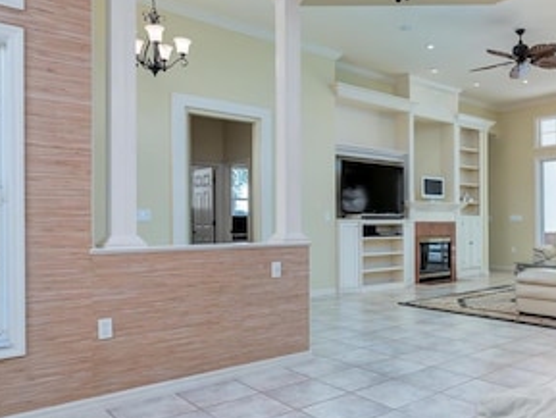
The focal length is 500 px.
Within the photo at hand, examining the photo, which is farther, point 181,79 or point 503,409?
point 181,79

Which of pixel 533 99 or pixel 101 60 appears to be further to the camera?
pixel 533 99

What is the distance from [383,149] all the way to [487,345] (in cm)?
449

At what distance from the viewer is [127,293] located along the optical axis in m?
3.22

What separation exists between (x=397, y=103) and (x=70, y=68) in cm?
551

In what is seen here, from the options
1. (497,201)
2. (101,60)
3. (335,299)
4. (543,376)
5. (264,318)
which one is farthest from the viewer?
(497,201)

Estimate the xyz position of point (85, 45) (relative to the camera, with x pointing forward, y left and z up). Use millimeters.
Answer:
(3164, 1022, 917)

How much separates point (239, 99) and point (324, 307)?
267cm

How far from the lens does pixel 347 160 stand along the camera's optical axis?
7.35 m

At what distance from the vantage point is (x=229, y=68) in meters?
6.02

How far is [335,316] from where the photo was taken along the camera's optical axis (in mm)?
5520

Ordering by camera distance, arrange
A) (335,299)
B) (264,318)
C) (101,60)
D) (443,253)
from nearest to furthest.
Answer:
1. (264,318)
2. (101,60)
3. (335,299)
4. (443,253)

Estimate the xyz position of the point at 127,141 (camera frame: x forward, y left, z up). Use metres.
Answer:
(3.34, 0.85, 0.40)

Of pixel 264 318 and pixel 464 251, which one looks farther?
pixel 464 251

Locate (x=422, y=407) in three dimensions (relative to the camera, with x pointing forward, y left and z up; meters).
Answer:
(2.68, -0.83, -1.12)

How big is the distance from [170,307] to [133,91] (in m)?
1.36

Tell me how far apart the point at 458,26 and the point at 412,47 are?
0.92 m

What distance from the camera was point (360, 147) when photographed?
24.9ft

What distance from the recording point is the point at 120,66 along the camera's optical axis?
131 inches

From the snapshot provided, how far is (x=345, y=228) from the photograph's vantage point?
7093 millimetres

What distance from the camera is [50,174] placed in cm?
303

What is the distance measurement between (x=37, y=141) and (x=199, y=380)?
5.54 ft

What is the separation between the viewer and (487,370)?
10.6 ft
